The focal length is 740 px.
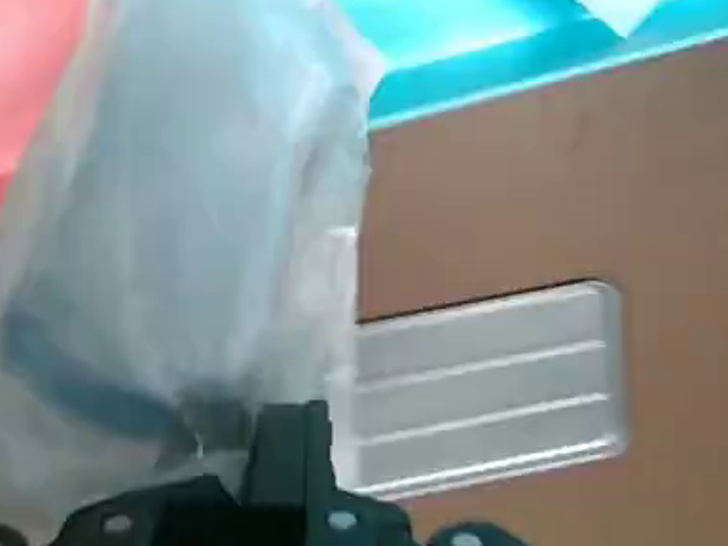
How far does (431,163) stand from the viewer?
485 millimetres

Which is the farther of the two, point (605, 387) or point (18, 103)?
point (605, 387)

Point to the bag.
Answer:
(184,232)

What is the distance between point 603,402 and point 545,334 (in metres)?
0.074

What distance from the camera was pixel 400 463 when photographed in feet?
1.864

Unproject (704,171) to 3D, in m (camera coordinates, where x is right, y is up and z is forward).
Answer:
(0.226, 0.068, 0.504)

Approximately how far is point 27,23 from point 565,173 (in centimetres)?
36.0

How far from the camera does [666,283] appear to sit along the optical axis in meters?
0.532

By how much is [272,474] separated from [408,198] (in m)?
0.384

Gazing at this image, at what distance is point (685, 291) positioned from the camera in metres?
0.536

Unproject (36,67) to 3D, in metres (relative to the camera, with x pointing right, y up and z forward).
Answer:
(-0.206, 0.129, 0.437)

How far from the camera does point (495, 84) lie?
0.379 m

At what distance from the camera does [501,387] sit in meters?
0.551

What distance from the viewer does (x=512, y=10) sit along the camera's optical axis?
452 millimetres

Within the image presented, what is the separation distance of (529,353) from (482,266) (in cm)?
7.7

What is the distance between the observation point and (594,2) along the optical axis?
400 millimetres

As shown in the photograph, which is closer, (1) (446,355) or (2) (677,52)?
(2) (677,52)

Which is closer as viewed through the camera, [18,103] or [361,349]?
[18,103]
